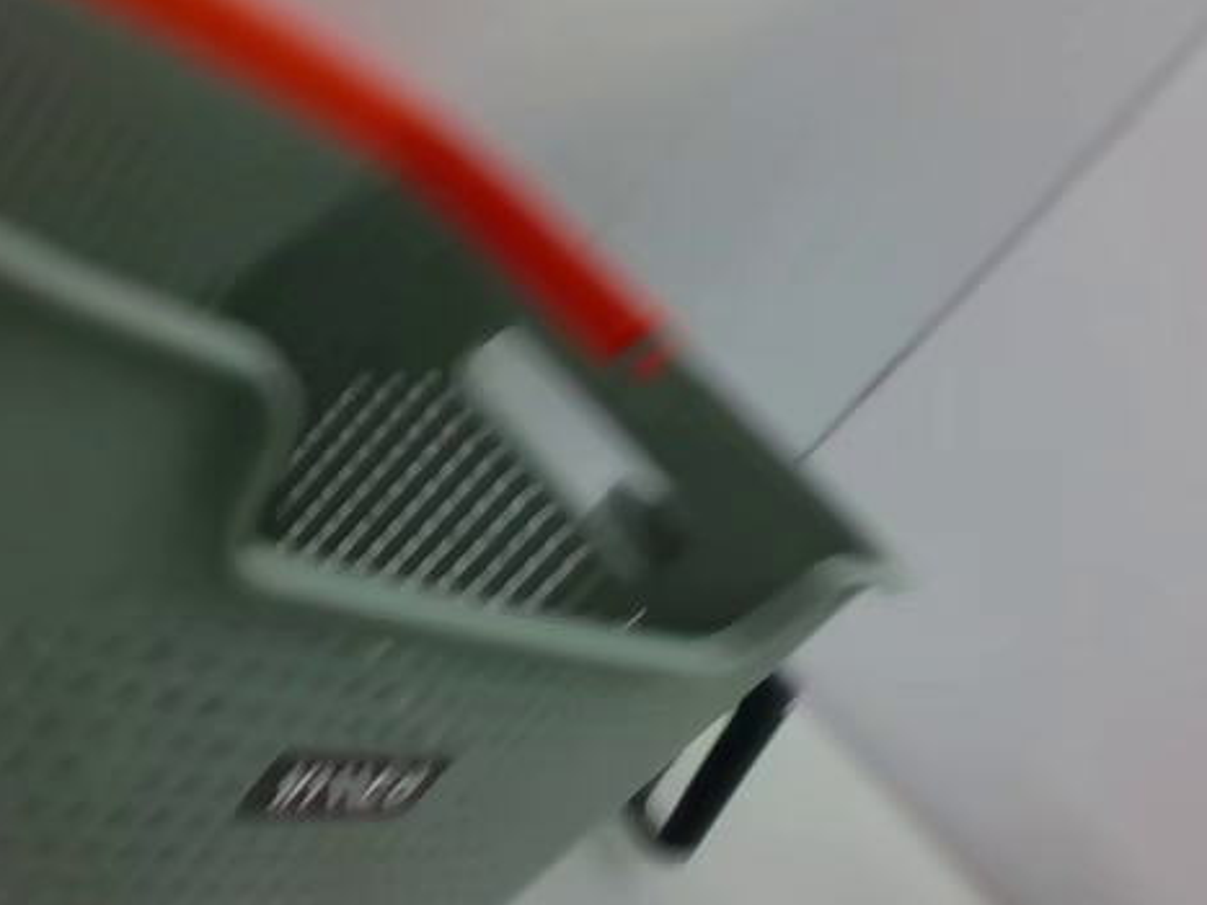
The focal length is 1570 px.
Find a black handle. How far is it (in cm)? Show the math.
Pixel: (668, 833)
Endpoints: (644, 844), (794, 694)
Size in the image = √((794 - 644)² + (844 - 694)²) = 212 px
Actual size ≈ 8.4 cm
Distance = focal length × actual size / size in the image = 1570 × 8.4 / 212 = 62.2 cm
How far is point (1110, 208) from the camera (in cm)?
90.1
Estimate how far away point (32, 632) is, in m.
0.243
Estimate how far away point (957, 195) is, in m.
0.846
